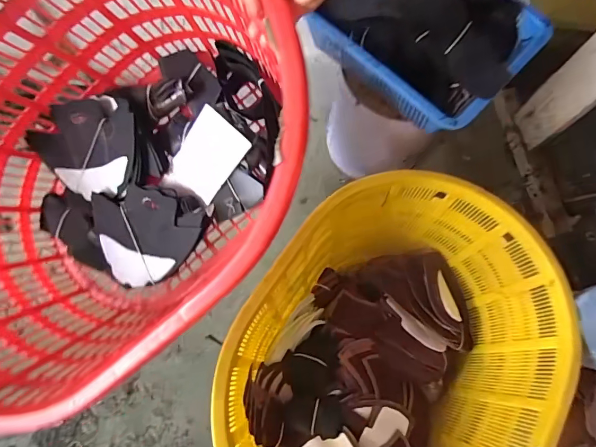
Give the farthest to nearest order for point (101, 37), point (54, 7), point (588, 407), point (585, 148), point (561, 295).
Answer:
point (585, 148), point (588, 407), point (561, 295), point (101, 37), point (54, 7)

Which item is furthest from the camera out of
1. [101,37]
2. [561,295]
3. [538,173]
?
[538,173]

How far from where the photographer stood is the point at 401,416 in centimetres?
72.9

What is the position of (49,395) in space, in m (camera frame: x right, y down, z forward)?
(-0.298, 0.206, 0.481)

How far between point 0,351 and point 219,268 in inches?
12.84

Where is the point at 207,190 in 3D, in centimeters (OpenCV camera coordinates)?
(-14.9, -5.4, 66.3)

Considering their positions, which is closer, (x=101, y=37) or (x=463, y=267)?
(x=101, y=37)

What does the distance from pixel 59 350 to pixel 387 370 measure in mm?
564

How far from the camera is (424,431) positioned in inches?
30.97

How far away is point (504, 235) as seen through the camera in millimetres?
727

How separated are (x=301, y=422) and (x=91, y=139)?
62.0cm

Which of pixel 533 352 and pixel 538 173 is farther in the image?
pixel 538 173

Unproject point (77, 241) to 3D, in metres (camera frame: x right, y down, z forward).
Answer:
(-0.382, 0.031, 0.695)

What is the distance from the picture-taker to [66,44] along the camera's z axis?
58.1 cm

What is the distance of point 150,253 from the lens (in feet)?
2.158

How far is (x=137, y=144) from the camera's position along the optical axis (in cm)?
64.6

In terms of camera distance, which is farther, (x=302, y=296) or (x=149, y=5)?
(x=302, y=296)

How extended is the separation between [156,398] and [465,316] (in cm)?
73.3

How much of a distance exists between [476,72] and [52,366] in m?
0.854

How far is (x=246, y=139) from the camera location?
2.021ft

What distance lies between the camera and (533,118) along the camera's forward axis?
3.337 feet

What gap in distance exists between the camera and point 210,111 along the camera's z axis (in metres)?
0.621

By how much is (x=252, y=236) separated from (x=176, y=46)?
44.8 cm
